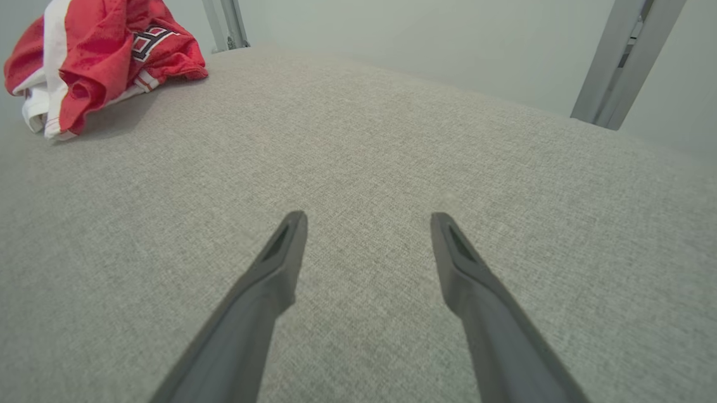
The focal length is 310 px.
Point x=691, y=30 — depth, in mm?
368 millimeters.

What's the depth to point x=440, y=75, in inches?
24.7 inches.

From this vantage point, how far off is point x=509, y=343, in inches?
2.6 inches.

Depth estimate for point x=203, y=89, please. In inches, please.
13.2 inches.

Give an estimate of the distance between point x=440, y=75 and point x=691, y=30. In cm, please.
36.7 centimeters.

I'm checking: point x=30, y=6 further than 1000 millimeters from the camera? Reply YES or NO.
NO.

